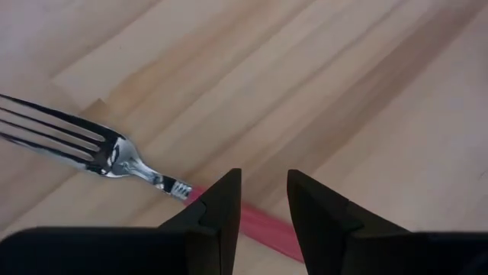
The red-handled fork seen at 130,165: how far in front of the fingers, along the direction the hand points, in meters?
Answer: About 0.029m along the axis.
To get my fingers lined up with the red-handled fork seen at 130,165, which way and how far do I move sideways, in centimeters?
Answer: It's 7.5cm left.
